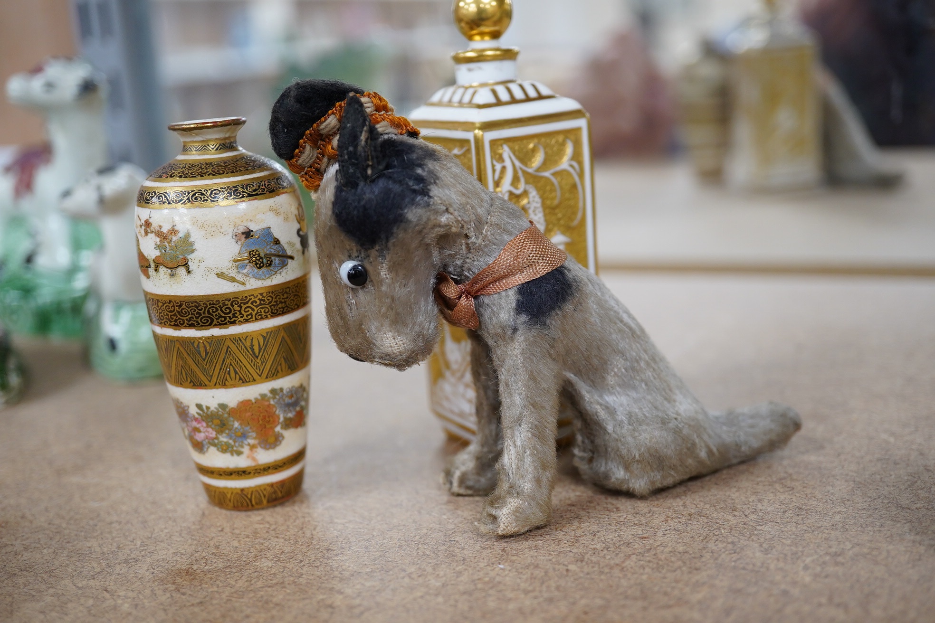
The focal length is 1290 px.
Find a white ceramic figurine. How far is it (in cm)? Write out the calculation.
Pixel: (115, 275)
Opposite edges: (104, 168), (126, 379)
Apparent span = sqrt((126 - 104)**2 + (379 - 168)**2) = 212 px
Physical span ~ 8.9 cm
Depth = focal length * physical span / apparent span = 1290 * 8.9 / 212 = 54.2 cm
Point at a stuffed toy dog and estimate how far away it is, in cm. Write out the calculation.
Pixel: (506, 312)
Opposite edges: (274, 114), (682, 480)
Apparent span = sqrt((682 - 274)**2 + (480 - 114)**2) = 548 px
Physical span ~ 16.2 cm
Depth = focal length * physical span / apparent span = 1290 * 16.2 / 548 = 38.1 cm
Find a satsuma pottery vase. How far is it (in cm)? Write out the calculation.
Pixel: (229, 310)
Opposite edges: (204, 119), (257, 506)
Apparent span = sqrt((257 - 204)**2 + (506 - 119)**2) = 391 px
Physical span ~ 12.1 cm
Depth = focal length * physical span / apparent span = 1290 * 12.1 / 391 = 39.9 cm
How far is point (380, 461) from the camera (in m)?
0.45
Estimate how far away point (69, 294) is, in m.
0.59
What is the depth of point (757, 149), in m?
0.74
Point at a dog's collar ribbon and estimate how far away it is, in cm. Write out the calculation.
Pixel: (498, 276)
Opposite edges: (441, 311), (553, 244)
Apparent span = sqrt((553 - 441)**2 + (311 - 244)**2) = 131 px
Physical span ~ 3.8 cm
Depth = focal length * physical span / apparent span = 1290 * 3.8 / 131 = 37.4 cm
